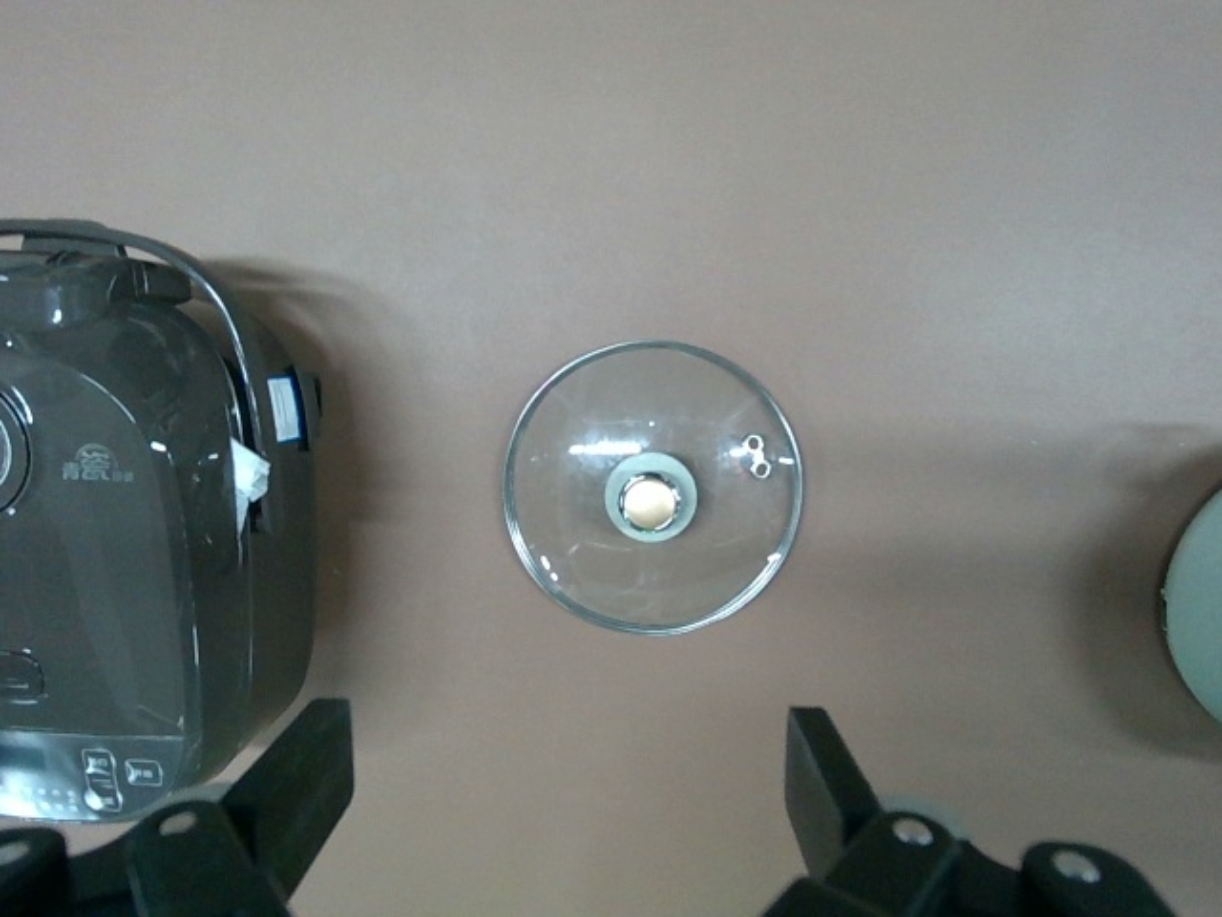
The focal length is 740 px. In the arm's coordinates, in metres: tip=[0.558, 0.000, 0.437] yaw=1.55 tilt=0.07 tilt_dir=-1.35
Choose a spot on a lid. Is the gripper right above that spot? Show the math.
Lid: at (655, 467)
Where the gripper would land: (639, 496)
Offset right in the picture ≈ 0.012 m
Offset up in the picture ≈ 0.020 m
Picture right, in the arm's axes = (cos(yaw), sin(yaw)) = (cos(1.55), sin(1.55)) = (0.021, 1.000)
Picture up, in the arm's axes = (-sin(yaw), cos(yaw)) = (-1.000, 0.021)
Move = offset right × picture right + offset up × picture up = 0.012 × (0.021, 1.000) + 0.020 × (-1.000, 0.021) = (-0.020, 0.012) m
New position = tip + move = (0.558, 0.000) + (-0.020, 0.012) = (0.538, 0.012) m
Distance to move = √((-0.020)² + 0.012²) = 0.023 m
Lined up (within 0.02 m)? 0.023 ≥ 0.02, so no
